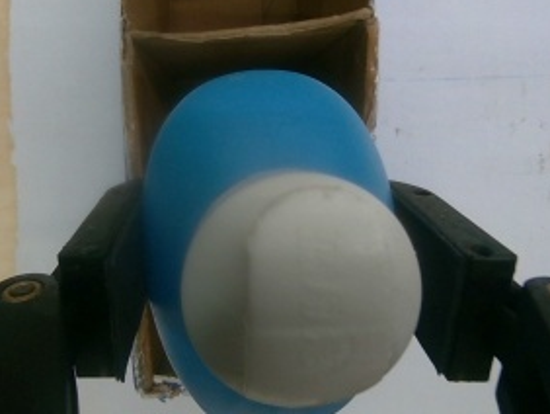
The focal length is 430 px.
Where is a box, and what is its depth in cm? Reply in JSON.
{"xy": [235, 8], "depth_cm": 31.5}
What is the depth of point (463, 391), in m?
0.343
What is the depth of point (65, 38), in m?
0.335
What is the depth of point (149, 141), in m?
0.192
